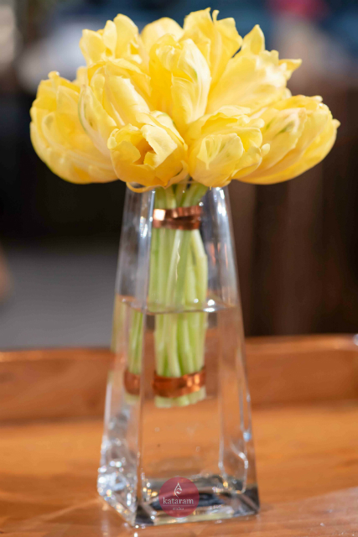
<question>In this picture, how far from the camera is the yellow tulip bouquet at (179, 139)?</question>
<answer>44.7 cm</answer>
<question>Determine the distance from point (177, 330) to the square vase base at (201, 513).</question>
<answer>11.6 cm</answer>
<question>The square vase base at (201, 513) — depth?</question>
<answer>48.9 cm</answer>
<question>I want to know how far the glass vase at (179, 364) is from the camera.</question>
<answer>49.6 cm</answer>
